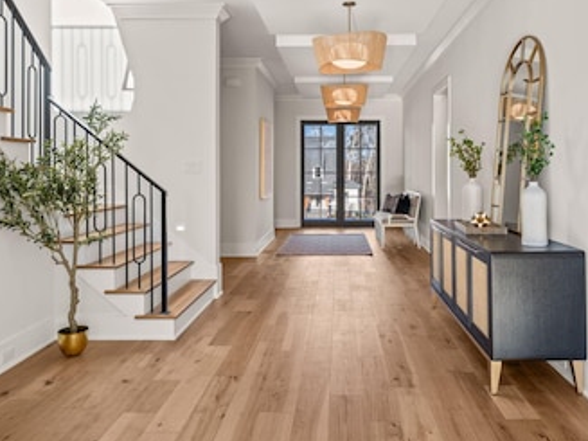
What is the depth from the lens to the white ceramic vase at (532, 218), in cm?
318.0
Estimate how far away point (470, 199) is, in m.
4.49
